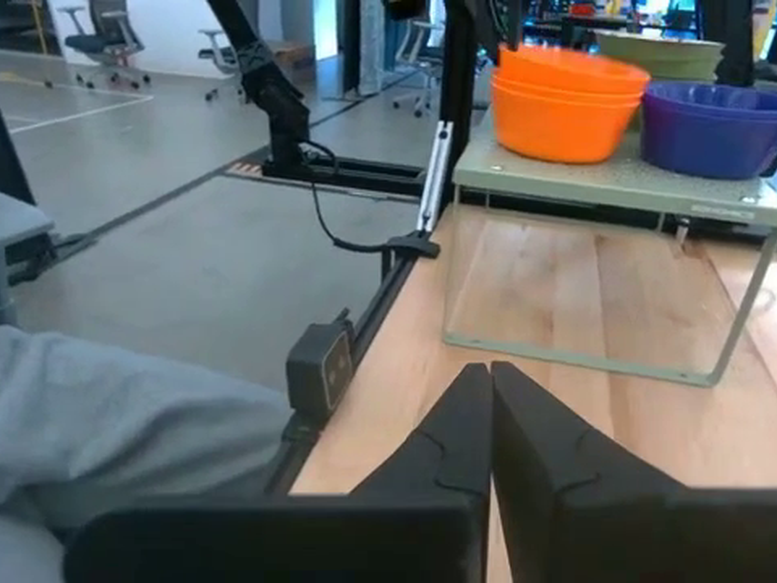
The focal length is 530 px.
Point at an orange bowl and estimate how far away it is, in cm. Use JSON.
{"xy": [554, 130], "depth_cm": 39.3}
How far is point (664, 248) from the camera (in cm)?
65.8
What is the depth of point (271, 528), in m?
0.035
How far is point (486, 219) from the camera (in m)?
0.702
